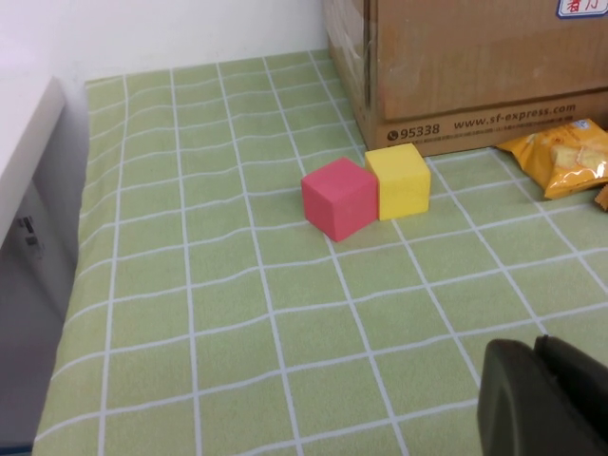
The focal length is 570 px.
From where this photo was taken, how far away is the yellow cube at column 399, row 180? 38.7 cm
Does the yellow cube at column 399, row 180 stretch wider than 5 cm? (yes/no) no
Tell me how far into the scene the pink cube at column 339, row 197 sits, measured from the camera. 37.5 cm
